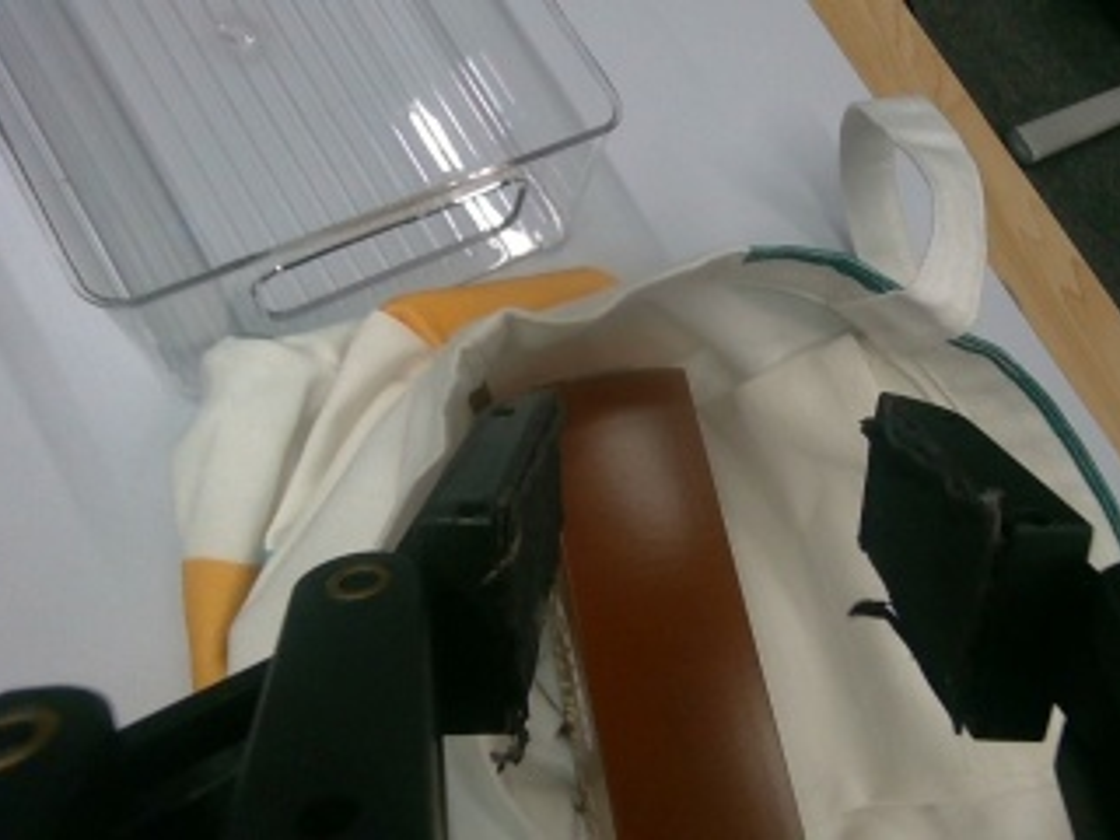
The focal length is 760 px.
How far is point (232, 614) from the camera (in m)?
0.197
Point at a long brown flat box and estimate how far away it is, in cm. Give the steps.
Pixel: (670, 614)
Edge pixels: (576, 634), (740, 599)
Size in pixels = sqrt((740 - 576)^2 + (634 - 599)^2) = 168 px
Physical size: about 4.6 cm
Distance = focal length * physical size / size in pixels = 760 * 4.6 / 168 = 20.8 cm
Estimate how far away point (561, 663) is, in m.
0.226
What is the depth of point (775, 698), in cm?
26.6
